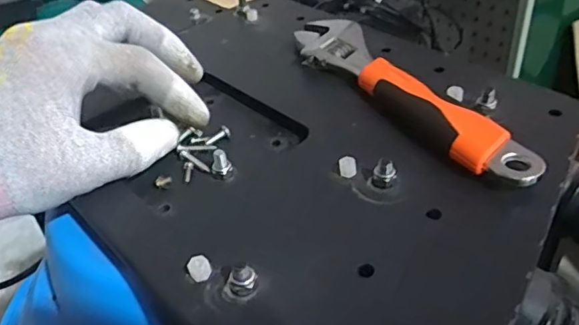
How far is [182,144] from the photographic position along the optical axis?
27.9 cm

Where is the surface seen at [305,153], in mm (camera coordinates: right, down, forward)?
(8, -5, 264)

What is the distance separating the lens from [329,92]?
30.1 centimetres

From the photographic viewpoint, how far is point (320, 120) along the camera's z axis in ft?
0.93

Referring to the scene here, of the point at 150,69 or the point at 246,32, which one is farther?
the point at 246,32

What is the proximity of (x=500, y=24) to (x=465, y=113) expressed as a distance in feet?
3.38

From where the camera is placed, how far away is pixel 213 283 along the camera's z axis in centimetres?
19.9

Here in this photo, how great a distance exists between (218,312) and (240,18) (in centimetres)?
25.8

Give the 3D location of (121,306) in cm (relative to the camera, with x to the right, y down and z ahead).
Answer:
(-7.8, 6.6, 24.2)

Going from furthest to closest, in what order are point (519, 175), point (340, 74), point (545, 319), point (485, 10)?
point (485, 10) > point (340, 74) > point (545, 319) > point (519, 175)

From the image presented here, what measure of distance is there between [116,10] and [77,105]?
0.06m

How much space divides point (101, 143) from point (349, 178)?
11.4 cm

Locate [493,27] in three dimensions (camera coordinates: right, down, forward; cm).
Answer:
(45.5, -30.1, 117.2)

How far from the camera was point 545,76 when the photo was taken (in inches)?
46.89

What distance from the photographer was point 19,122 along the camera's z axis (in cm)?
22.4

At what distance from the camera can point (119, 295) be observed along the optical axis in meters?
0.24

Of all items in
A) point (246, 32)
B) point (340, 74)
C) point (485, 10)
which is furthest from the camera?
point (485, 10)

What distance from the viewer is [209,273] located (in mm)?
201

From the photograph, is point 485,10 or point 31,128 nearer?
point 31,128

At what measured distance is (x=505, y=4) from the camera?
3.745 ft

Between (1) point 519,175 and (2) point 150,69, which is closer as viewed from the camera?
(1) point 519,175

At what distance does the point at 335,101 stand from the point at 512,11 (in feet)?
3.25

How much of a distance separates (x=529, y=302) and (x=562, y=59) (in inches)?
42.68
